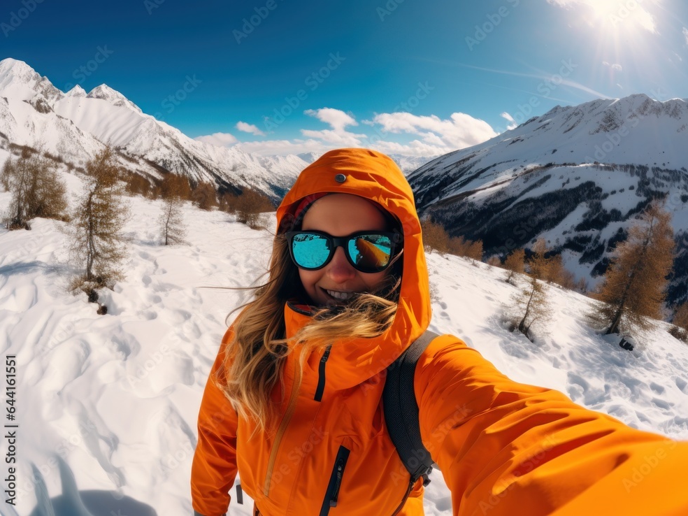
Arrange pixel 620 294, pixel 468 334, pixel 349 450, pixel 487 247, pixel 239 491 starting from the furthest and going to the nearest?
1. pixel 487 247
2. pixel 620 294
3. pixel 468 334
4. pixel 239 491
5. pixel 349 450

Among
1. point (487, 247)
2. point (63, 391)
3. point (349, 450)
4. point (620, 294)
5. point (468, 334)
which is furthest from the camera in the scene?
point (487, 247)

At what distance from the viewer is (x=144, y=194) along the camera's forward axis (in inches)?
1319

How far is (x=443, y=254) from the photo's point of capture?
2654cm

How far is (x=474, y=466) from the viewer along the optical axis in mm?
986

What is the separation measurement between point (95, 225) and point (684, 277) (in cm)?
10117

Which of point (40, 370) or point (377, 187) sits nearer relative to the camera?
point (377, 187)

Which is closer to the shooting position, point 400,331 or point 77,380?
point 400,331

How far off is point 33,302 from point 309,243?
22.7 ft

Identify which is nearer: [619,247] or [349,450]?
[349,450]

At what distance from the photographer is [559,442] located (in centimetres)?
86

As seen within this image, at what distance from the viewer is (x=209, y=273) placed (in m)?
9.00

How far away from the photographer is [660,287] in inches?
550

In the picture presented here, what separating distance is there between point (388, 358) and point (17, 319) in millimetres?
6568

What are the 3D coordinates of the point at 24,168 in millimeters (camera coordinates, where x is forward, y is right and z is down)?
(12722, -13913, -3918)

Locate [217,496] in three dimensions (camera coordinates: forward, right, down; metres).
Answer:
(1.86, -0.80, 1.52)

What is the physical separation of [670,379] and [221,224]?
2347 cm

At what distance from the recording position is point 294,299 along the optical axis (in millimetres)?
1713

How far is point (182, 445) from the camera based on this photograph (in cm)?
327

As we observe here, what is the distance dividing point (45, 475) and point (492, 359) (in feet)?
30.9

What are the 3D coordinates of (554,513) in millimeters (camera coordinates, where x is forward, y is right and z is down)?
(676, 492, 596)

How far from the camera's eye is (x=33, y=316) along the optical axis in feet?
16.1

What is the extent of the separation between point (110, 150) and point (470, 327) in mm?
11614
